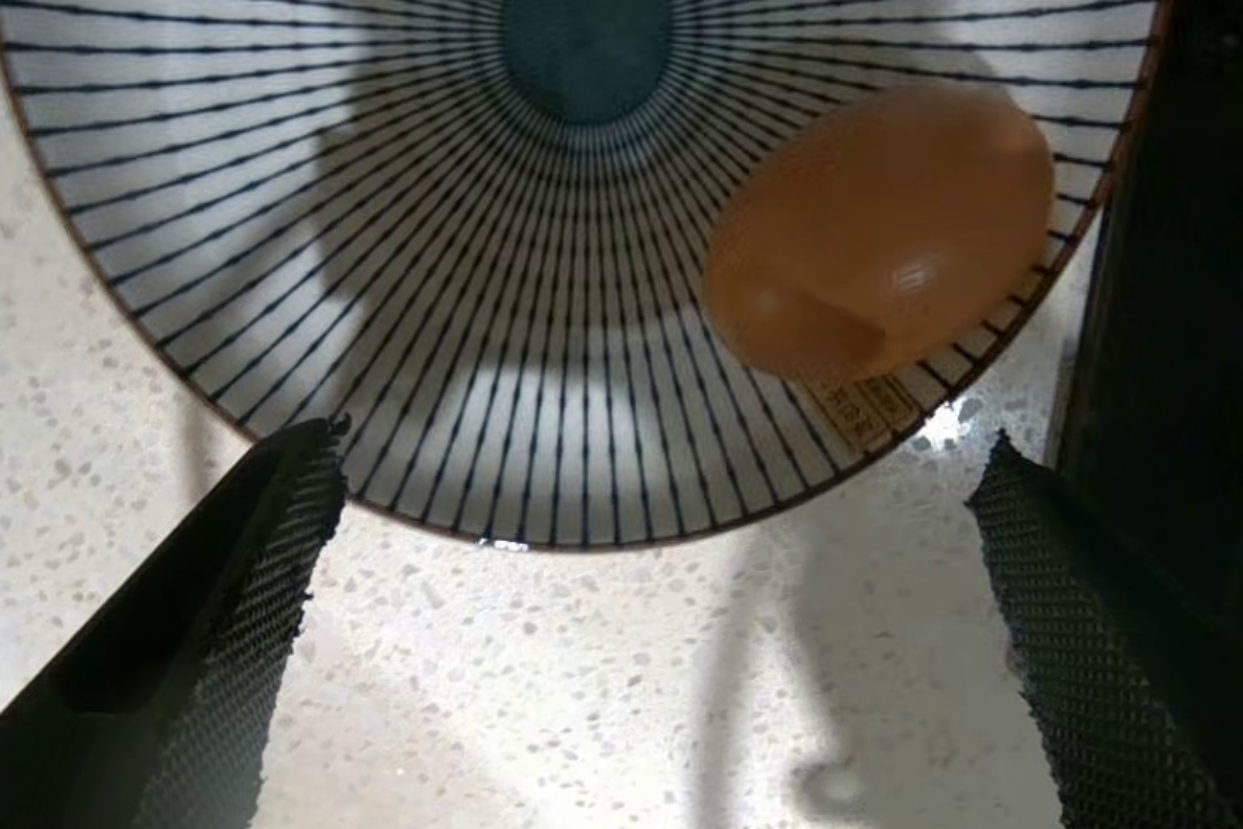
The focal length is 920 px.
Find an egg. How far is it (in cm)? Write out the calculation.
Pixel: (880, 249)
Edges: (800, 131), (959, 338)
Apparent size = √((959 − 800)² + (338 − 131)²) = 261 px
True size ≈ 4.2 cm
Distance = focal length × true size / apparent size = 920 × 4.2 / 261 = 14.8 cm
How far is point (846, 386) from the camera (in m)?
0.164
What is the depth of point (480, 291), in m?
0.175
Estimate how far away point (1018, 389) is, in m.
0.195
